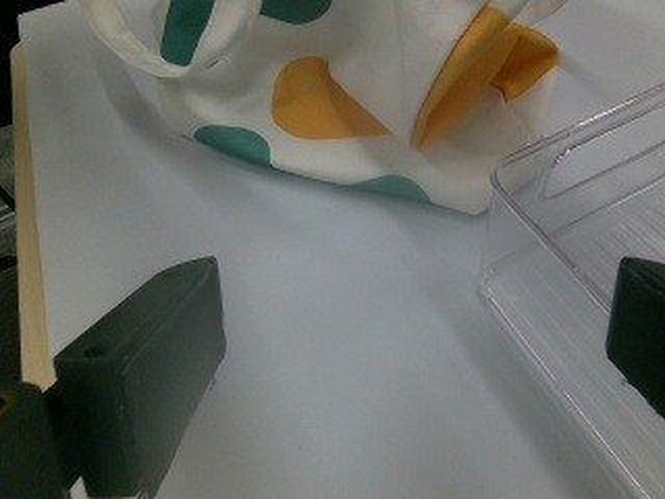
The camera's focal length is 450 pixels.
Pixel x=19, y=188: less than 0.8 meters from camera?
yep
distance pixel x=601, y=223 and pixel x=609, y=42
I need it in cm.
17.4 centimeters
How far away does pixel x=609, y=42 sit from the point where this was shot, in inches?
12.2 inches
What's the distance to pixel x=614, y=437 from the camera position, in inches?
6.6 inches
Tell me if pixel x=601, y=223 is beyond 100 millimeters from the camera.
yep
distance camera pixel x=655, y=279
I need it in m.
0.078 meters
